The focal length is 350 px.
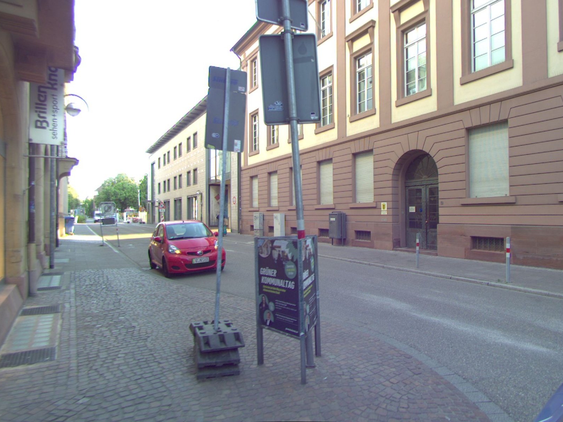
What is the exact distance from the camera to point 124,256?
532 inches

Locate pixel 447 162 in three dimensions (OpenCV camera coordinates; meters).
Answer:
(5.57, -1.56, 11.47)

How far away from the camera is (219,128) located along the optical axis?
372 cm

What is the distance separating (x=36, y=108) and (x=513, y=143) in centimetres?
1144

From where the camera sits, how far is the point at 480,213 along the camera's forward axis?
10514mm

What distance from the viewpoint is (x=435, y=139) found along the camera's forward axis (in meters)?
11.9

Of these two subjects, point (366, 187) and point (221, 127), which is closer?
point (221, 127)

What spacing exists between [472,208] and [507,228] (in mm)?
1195

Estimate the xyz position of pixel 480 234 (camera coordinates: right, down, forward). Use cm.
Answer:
(611, 69, 1050)

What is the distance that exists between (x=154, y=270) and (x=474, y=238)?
991cm

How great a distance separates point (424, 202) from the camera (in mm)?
13077

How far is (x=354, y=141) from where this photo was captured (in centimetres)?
1544

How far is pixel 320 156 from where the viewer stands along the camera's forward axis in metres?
17.6

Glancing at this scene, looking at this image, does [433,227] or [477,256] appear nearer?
[477,256]

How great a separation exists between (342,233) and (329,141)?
4.37 metres

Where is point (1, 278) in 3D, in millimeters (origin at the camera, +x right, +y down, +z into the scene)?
(-4428, 1029, 5745)

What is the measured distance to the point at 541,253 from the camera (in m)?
9.05

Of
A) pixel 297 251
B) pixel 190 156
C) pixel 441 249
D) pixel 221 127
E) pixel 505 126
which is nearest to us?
pixel 221 127

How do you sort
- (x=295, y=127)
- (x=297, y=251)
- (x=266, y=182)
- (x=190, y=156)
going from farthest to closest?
(x=190, y=156)
(x=266, y=182)
(x=297, y=251)
(x=295, y=127)

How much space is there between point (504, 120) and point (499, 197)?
2.23 metres

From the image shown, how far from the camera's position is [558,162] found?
8710 mm

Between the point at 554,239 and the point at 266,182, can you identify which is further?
the point at 266,182

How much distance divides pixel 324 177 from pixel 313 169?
79 cm
